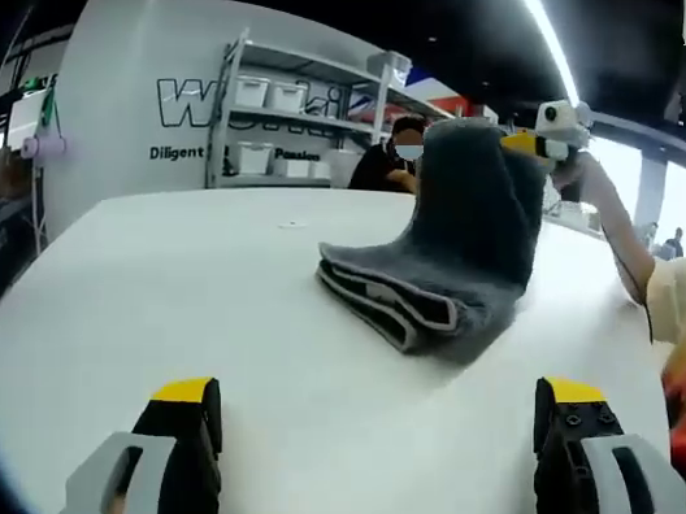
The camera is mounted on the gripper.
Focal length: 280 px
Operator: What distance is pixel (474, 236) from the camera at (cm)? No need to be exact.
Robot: 26
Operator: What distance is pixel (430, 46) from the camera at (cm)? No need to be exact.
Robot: 267
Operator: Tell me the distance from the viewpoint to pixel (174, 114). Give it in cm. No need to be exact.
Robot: 190
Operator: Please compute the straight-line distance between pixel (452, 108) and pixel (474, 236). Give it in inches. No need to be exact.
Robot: 203
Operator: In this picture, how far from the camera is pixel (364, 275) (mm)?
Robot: 229
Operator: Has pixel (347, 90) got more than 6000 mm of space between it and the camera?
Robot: nope
